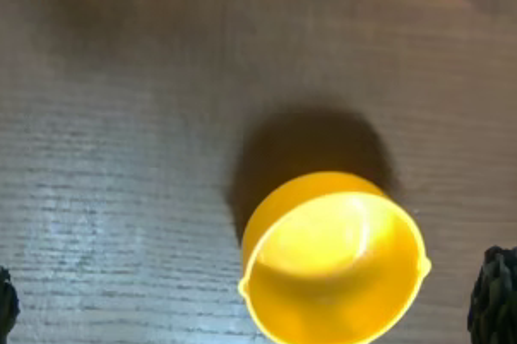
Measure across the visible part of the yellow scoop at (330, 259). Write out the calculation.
Real size ≈ 6.6 cm
Edge pixels: (277, 343), (377, 188)
Size in the image = √((377 - 277)² + (343 - 188)²) = 184 px
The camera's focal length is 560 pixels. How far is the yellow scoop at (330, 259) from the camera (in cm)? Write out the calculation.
Distance from the camera = focal length · real size / size in the image = 560 · 6.6 / 184 = 20.1 cm
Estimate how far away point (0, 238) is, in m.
0.20
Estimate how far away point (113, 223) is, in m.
0.21
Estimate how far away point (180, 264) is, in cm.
21.4
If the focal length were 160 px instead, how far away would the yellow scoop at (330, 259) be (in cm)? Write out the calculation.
Distance from the camera = focal length · real size / size in the image = 160 · 6.6 / 184 = 5.7 cm
